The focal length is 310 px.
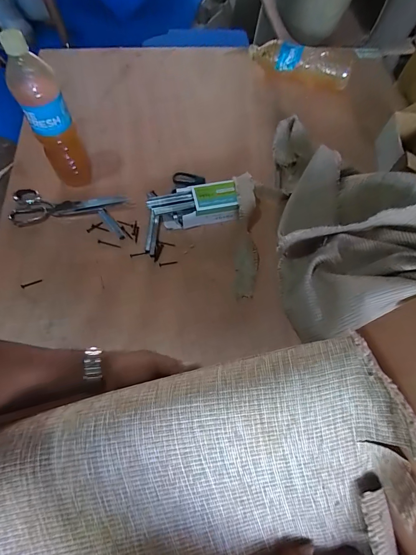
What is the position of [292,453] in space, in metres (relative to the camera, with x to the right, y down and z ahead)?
(0.093, 0.193, 0.340)

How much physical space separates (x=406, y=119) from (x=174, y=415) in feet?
2.506

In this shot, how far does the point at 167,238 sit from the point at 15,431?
40.1 centimetres

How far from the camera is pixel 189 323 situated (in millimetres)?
613

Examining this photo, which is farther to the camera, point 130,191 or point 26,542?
point 130,191

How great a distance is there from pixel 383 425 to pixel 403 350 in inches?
3.55

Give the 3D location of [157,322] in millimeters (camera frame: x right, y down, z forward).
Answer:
(-99, 88, 605)

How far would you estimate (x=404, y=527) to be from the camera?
1.073 feet

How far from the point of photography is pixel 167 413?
1.077ft

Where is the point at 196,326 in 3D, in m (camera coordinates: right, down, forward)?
(-0.022, 0.097, 0.612)

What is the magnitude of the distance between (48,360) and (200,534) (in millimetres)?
259

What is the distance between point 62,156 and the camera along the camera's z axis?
0.605 m

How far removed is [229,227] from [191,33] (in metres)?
1.166

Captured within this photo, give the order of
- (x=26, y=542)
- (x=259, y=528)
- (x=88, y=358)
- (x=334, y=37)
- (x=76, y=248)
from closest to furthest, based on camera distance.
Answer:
(x=26, y=542), (x=259, y=528), (x=88, y=358), (x=76, y=248), (x=334, y=37)

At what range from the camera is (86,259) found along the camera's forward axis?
59.3 cm

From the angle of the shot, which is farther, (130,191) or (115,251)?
(130,191)

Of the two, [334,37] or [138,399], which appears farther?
[334,37]

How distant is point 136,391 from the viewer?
351 millimetres

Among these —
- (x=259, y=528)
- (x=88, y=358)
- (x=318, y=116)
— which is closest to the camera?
(x=259, y=528)

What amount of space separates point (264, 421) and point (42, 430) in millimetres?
238

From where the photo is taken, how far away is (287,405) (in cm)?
33.3

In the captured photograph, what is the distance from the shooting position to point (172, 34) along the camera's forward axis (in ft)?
4.251

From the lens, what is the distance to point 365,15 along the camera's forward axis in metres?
1.037
